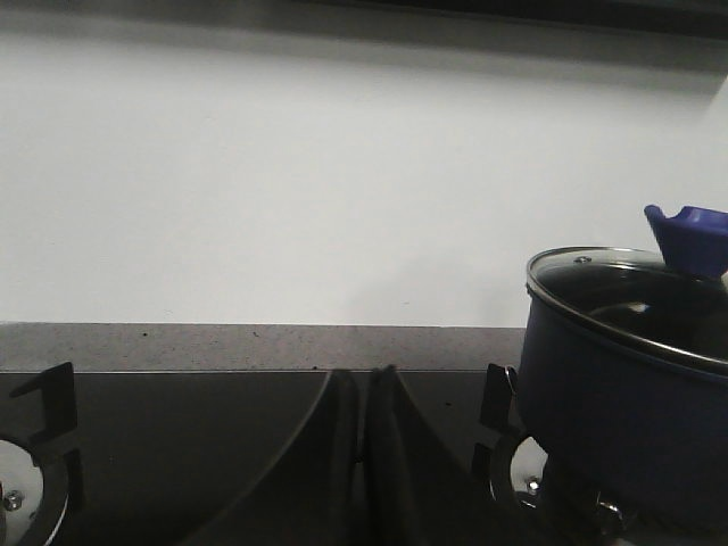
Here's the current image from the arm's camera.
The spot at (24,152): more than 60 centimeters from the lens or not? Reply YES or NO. NO
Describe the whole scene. A shiny black cooktop sits in front of a plain white wall, with a speckled counter strip behind it. On the right is a dark blue pot with a clear lid, and burners with black supports are partly visible on both sides. The dark gripper reaches in from the bottom.
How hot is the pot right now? I can't tell the pot's temperature from a photo.
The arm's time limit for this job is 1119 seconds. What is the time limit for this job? 1119 seconds
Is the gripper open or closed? The gripper looks closed, with its dark fingers together.
